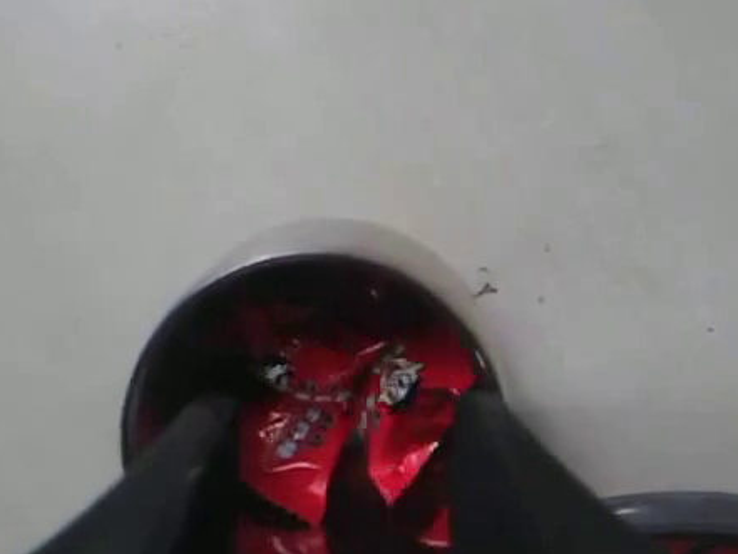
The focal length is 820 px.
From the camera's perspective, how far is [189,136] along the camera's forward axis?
219 mm

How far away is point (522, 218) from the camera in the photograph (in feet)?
0.716

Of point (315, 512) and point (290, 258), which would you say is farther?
point (315, 512)

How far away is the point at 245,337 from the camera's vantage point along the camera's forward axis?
0.571 feet

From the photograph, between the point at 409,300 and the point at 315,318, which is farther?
the point at 315,318

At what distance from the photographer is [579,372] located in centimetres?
22.1

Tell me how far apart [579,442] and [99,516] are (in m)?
0.163

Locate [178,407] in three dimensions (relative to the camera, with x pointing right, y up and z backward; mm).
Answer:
(-37, -25, -160)

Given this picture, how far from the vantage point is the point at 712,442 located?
22.1 centimetres

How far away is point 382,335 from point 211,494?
0.089 metres

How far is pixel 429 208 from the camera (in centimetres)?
21.9

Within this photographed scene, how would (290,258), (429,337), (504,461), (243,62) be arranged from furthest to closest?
(243,62)
(429,337)
(290,258)
(504,461)

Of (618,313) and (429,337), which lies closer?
(429,337)

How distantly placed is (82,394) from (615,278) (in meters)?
0.146

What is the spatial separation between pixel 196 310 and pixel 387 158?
0.291 ft

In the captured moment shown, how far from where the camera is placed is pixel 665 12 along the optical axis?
0.213 meters

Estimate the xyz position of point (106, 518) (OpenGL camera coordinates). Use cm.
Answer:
(-2.6, -2.4, -8.3)

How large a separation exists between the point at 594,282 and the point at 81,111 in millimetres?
145

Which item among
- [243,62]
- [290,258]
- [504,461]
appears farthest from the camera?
[243,62]

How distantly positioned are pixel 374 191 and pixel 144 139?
6.3 centimetres

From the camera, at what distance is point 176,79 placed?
218mm

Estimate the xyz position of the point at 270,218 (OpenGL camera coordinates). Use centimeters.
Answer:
(-2.7, 1.6, -22.0)

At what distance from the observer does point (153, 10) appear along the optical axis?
217 millimetres
